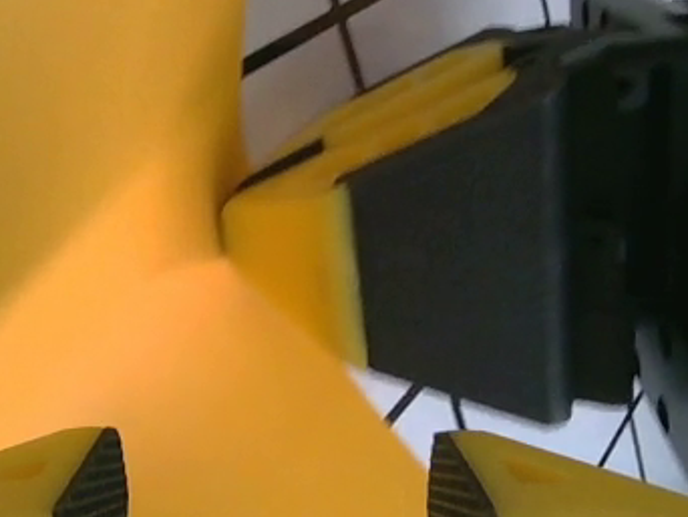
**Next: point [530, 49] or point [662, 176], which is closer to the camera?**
point [662, 176]

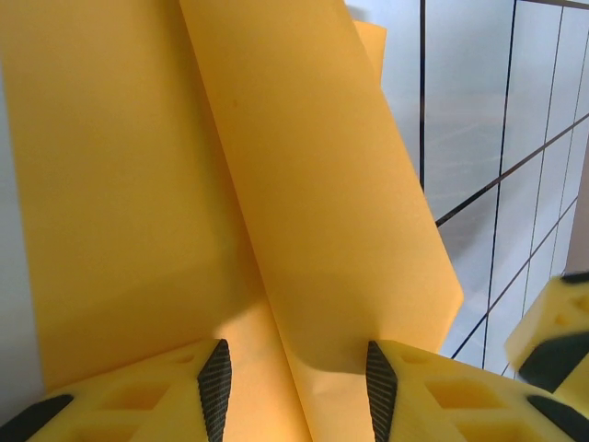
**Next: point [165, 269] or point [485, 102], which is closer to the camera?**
point [165, 269]

